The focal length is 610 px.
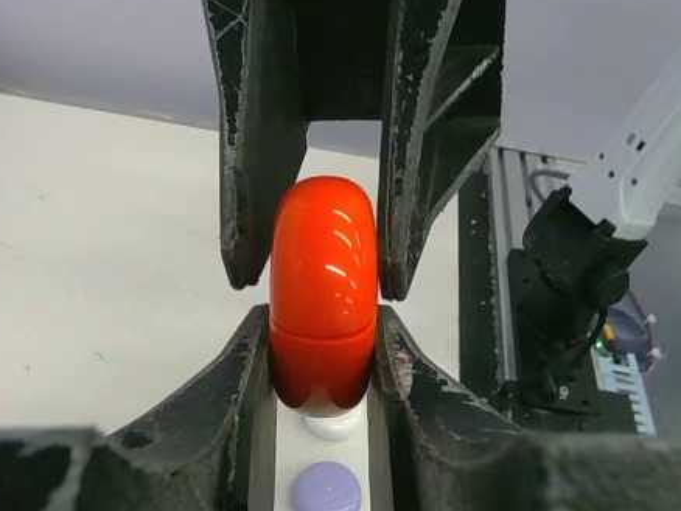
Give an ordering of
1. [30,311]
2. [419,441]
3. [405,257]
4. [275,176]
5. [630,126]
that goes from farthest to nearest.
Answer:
[30,311], [630,126], [275,176], [405,257], [419,441]

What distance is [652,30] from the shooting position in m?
0.69

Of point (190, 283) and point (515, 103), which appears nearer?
point (190, 283)

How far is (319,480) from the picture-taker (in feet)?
1.46

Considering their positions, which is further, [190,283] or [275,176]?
[190,283]

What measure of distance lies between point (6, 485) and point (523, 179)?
2.634ft

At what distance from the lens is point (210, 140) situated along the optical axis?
764mm

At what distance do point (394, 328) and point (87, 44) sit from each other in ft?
2.69

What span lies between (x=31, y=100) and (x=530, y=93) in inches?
25.49

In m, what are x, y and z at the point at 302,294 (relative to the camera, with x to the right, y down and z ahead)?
(-0.007, 0.007, 0.109)

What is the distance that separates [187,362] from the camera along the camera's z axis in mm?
521

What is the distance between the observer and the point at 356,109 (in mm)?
186

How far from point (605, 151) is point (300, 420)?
0.32 metres

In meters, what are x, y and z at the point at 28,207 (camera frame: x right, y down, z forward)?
(-0.331, -0.051, 0.634)

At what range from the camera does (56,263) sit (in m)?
0.58

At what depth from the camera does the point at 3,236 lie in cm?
59.9

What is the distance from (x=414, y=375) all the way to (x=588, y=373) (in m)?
0.51

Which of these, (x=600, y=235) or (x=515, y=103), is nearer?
(x=600, y=235)

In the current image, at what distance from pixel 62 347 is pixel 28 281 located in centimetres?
9.0

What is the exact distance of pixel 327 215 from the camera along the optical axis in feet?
0.37

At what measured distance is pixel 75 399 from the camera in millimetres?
482

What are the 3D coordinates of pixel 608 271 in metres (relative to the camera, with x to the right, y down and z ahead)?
(0.215, 0.012, 0.488)

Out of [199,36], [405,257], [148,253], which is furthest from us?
[199,36]
